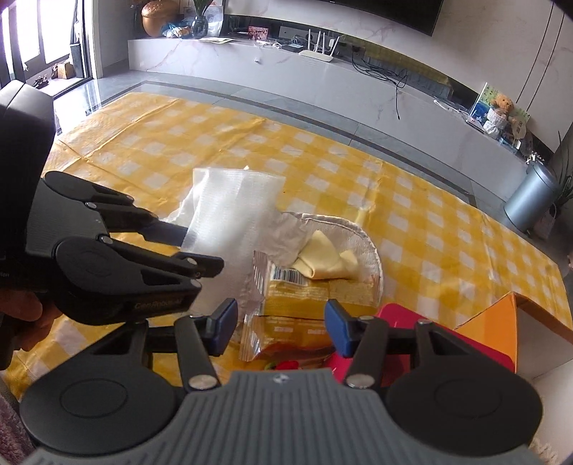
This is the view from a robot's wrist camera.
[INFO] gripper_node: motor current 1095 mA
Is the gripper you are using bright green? No, it's black.
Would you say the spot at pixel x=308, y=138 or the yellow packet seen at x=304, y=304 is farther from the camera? the spot at pixel x=308, y=138
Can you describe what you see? A black gripper reaches over a cluttered surface with a yellow patterned covering, where a shiny yellow packet, whitish crumpled material and boxes sit near the middle and right, with more items along the far edge.
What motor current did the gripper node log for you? 1095 mA
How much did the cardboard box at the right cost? I can't tell its price from a photo.
